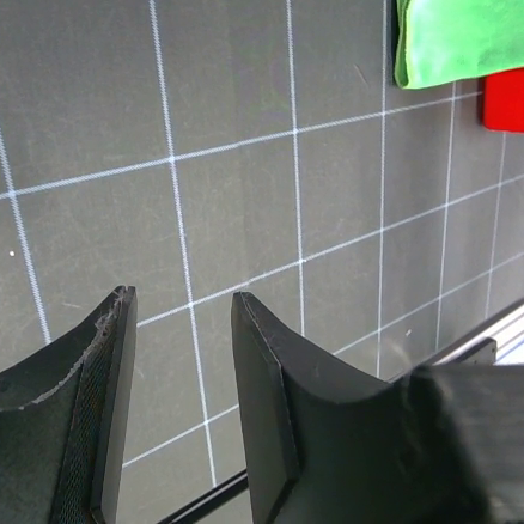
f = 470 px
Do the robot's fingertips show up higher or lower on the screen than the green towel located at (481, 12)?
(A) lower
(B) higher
(A)
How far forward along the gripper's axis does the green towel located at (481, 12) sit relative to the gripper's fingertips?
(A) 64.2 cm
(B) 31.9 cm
(B)
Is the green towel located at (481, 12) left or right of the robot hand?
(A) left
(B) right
(B)
